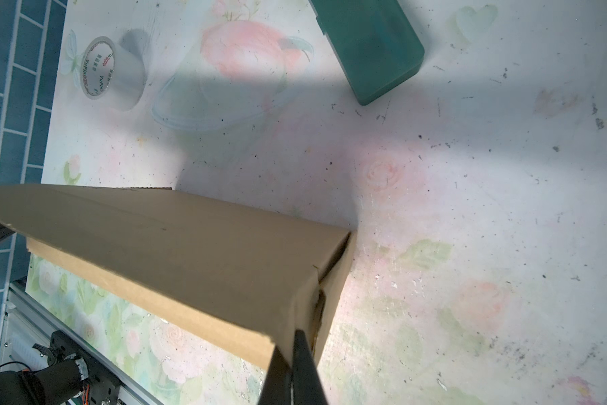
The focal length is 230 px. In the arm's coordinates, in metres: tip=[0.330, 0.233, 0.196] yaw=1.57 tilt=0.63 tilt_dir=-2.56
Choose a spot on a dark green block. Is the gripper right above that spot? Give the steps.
Dark green block: at (367, 28)
Spot straight below the gripper: (286, 342)
Offset right in the image: about 0.030 m
Offset up in the image: about 0.235 m
Image right, in the arm's axes = (cos(yaw), sin(yaw)) = (cos(1.57), sin(1.57)) = (0.001, 1.000)
Image up, in the arm's axes = (-sin(yaw), cos(yaw)) = (-1.000, 0.001)
Move = offset right * image right + offset up * image up = 0.030 * (0.001, 1.000) + 0.235 * (-1.000, 0.001) = (-0.235, 0.030) m
New position = tip + move = (0.330, 0.233) + (-0.235, 0.030) = (0.095, 0.263) m
Distance to move = sqrt((-0.235)^2 + 0.030^2) = 0.237 m
Lined up (within 0.02 m)? 0.237 >= 0.02, so no
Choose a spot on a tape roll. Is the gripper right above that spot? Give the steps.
Tape roll: at (113, 75)
Spot straight below the gripper: (286, 342)
Offset right in the image: about -0.335 m
Offset up in the image: about 0.258 m
Image right, in the arm's axes = (cos(yaw), sin(yaw)) = (cos(1.57), sin(1.57)) = (0.001, 1.000)
Image up, in the arm's axes = (-sin(yaw), cos(yaw)) = (-1.000, 0.001)
Move = offset right * image right + offset up * image up = -0.335 * (0.001, 1.000) + 0.258 * (-1.000, 0.001) = (-0.258, -0.335) m
New position = tip + move = (0.330, 0.233) + (-0.258, -0.335) = (0.072, -0.102) m
Distance to move = sqrt((-0.258)^2 + (-0.335)^2) = 0.423 m
Lined up (within 0.02 m)? 0.423 >= 0.02, so no
